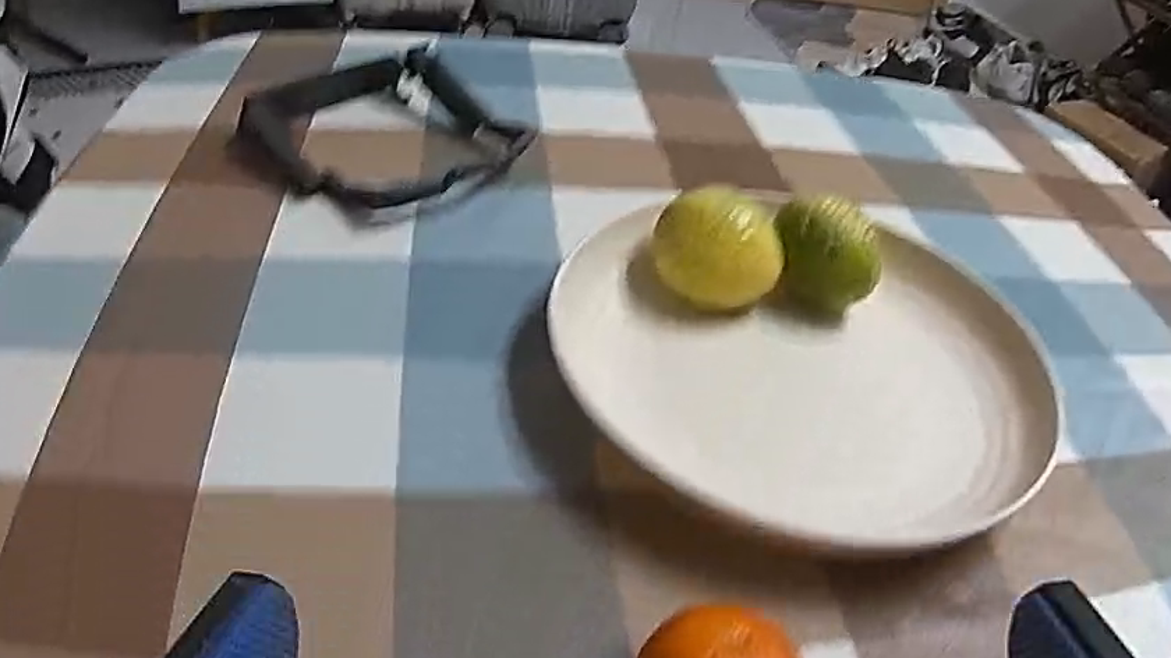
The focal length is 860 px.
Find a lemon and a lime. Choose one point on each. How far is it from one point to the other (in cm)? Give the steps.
Lemon: pixel (715, 253), depth ≈ 33.3 cm
Lime: pixel (831, 253), depth ≈ 34.6 cm
Difference across the image ≈ 4.9 cm
Depth difference = 34.6 - 33.3 = 1.3 cm
Distance = sqrt(difference across the image^2 + depth difference^2) = sqrt(4.9^2 + 1.3^2) = 5.1 cm
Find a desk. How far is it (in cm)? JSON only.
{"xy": [282, 354], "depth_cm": 30.2}
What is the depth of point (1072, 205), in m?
0.520
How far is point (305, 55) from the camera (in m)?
0.525
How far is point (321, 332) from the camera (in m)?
0.315
